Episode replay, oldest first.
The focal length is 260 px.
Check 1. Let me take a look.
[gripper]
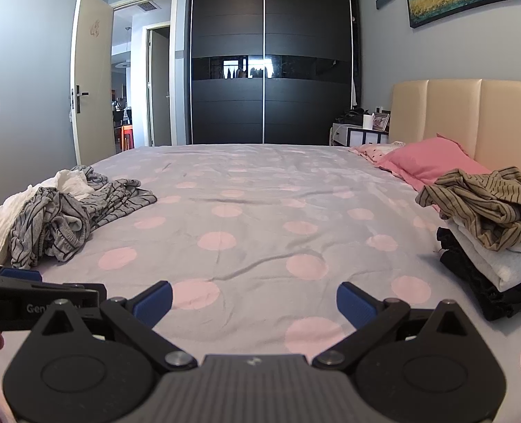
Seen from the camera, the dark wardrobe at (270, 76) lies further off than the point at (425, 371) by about 229.2 cm.
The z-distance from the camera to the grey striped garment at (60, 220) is 38.9 cm.
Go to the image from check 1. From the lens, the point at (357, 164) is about 118.9 cm away.
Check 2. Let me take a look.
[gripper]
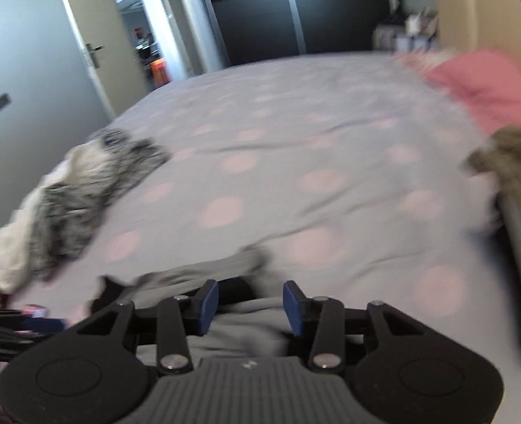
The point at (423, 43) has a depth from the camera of 117.1 cm.
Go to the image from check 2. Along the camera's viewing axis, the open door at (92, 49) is 153.5 cm out.
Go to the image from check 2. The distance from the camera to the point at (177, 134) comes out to 74.5 cm.
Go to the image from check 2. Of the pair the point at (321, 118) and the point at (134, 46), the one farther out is the point at (134, 46).
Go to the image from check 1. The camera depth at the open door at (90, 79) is 179.6 cm.
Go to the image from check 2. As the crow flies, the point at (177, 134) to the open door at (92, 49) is 181.2 cm.
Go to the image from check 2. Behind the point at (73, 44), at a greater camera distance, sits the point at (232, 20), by 55.8 cm.
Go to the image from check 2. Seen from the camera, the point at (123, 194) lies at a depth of 53.9 cm.
